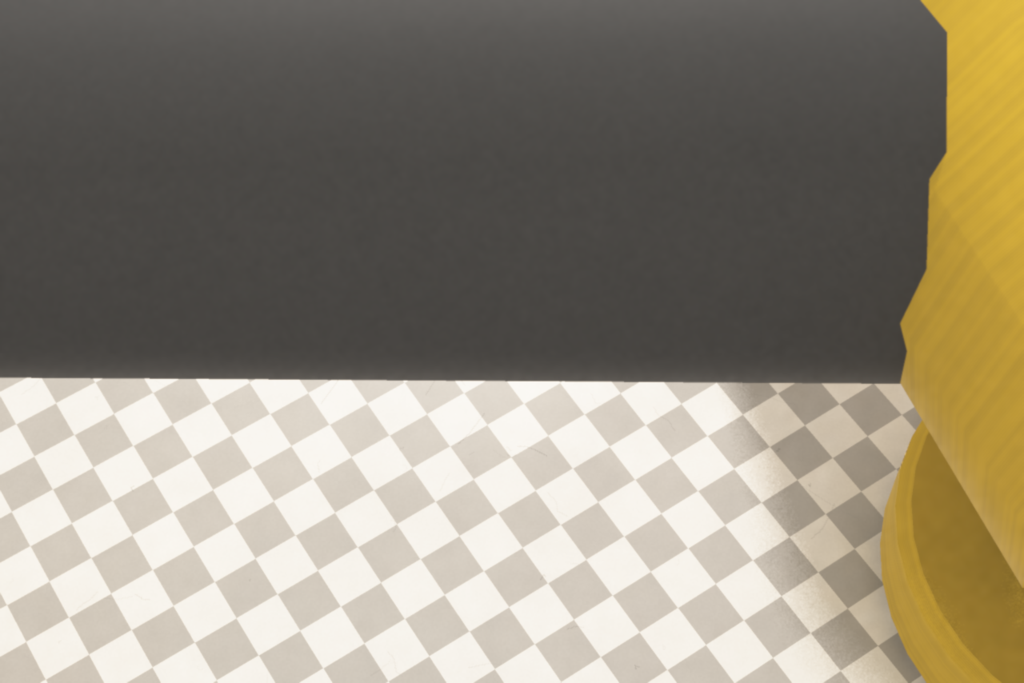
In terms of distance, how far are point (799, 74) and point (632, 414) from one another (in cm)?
30.0

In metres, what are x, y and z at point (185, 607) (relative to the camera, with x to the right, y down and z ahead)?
(-0.102, 0.083, 0.515)

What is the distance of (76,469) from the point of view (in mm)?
541

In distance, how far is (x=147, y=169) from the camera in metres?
0.27

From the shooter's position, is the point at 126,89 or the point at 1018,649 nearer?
the point at 126,89

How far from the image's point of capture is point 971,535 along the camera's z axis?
0.48 m

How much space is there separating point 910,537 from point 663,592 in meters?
0.08

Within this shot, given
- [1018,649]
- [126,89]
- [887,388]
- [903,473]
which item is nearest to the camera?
[126,89]

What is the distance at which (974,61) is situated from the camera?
24.7 centimetres

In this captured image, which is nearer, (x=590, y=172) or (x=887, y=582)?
(x=590, y=172)

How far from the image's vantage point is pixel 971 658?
466mm

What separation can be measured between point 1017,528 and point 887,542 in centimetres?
25.8

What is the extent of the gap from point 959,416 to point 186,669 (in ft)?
1.03

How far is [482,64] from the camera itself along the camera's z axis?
0.866ft

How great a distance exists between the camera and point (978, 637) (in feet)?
1.54

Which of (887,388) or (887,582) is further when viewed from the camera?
(887,388)

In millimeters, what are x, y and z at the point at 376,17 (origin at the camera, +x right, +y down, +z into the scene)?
(-22, -53, 271)

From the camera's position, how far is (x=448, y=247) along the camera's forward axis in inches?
10.57

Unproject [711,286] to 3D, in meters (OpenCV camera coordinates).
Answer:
(0.032, -0.009, 0.265)

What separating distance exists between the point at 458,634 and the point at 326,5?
0.908ft

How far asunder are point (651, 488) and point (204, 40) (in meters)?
0.29

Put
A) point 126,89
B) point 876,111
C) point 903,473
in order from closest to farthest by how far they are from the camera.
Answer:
1. point 876,111
2. point 126,89
3. point 903,473

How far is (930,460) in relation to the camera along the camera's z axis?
0.50 metres
